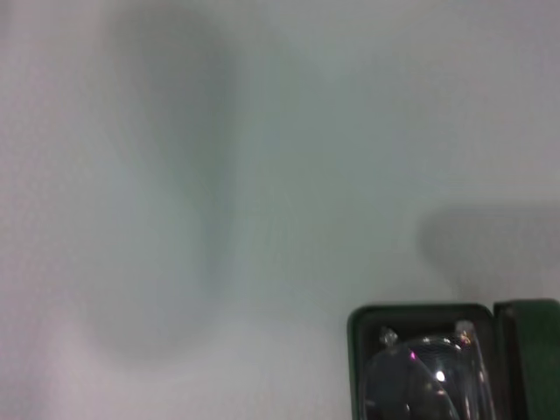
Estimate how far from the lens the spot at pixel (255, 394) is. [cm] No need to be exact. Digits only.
25
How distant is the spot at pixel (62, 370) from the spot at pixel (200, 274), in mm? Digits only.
77
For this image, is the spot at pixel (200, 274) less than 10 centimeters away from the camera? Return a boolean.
False
